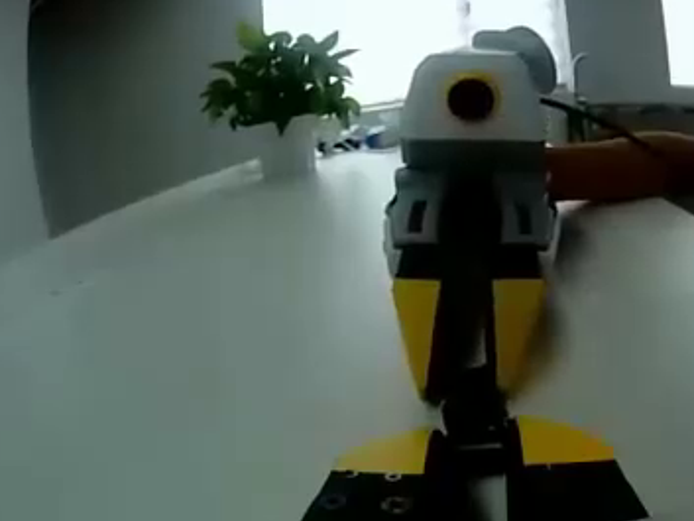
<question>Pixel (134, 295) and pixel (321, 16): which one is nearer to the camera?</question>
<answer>pixel (134, 295)</answer>
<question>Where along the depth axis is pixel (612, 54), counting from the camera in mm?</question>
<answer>1753</answer>
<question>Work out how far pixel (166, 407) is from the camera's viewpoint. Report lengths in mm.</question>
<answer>162</answer>
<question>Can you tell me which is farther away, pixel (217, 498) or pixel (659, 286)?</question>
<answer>pixel (659, 286)</answer>
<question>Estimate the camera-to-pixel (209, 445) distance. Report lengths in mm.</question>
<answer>136</answer>
